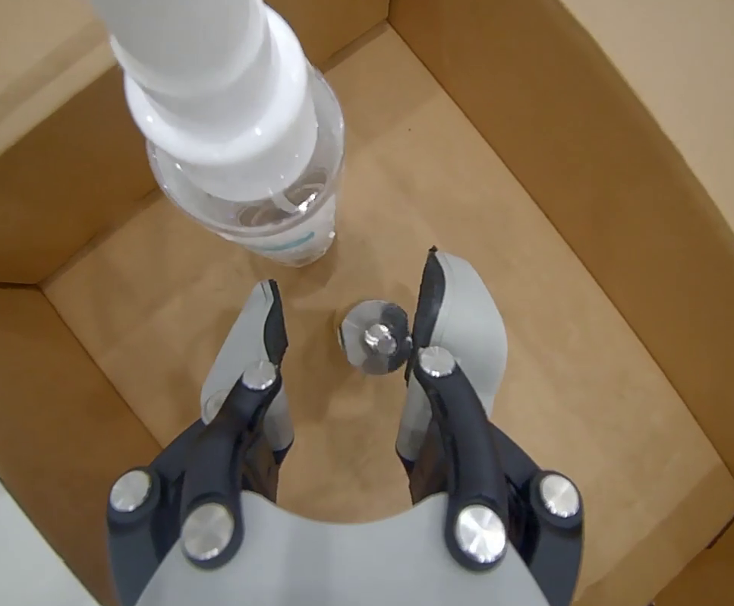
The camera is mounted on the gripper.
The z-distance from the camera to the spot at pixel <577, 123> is 124 millimeters.
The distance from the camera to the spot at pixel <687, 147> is 106 millimeters.
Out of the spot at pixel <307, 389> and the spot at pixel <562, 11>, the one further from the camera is the spot at pixel <307, 389>.
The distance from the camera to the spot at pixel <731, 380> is 144 millimeters.
